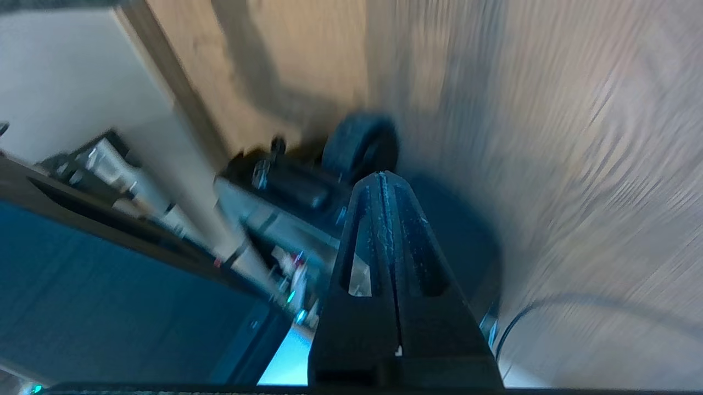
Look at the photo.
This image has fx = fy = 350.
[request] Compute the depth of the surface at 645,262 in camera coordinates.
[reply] The depth of the surface at 645,262 is 43.8 centimeters.
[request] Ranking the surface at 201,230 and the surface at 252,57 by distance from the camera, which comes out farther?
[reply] When the surface at 201,230 and the surface at 252,57 are compared by camera distance, the farther is the surface at 201,230.
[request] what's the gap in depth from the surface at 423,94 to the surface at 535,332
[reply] From the camera, the surface at 535,332 is more distant than the surface at 423,94 by 20.8 centimeters.
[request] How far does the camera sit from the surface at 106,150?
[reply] The surface at 106,150 lies at roughly 79.9 centimeters from the camera.
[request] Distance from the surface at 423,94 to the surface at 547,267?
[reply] The distance of the surface at 547,267 from the surface at 423,94 is about 33.6 centimeters.
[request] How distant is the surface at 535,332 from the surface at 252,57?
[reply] The 3D distance between the surface at 252,57 and the surface at 535,332 comes to 76.9 centimeters.
